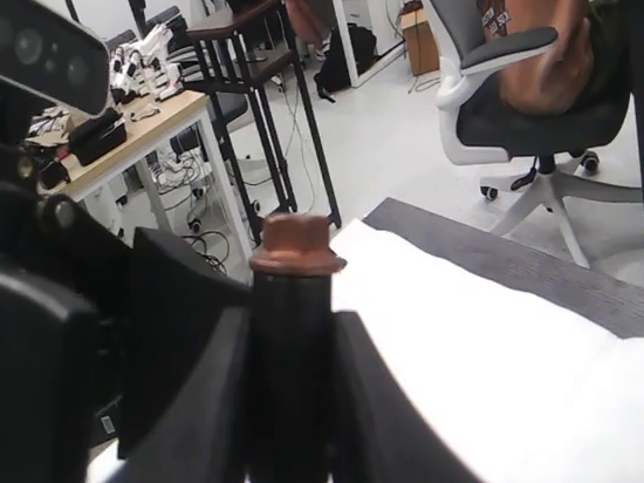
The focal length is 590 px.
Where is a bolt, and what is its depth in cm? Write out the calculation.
Pixel: (296, 245)
Endpoints: (297, 275), (301, 215)
Apparent size = √((301 − 297)² + (275 − 215)²) = 60 px
Real size ≈ 1.2 cm
Depth = focal length × real size / apparent size = 590 × 1.2 / 60 = 11.8 cm
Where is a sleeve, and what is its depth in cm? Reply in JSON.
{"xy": [294, 378], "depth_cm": 11.4}
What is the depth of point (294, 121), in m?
3.094
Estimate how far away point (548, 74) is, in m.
1.189
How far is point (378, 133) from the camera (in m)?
2.922
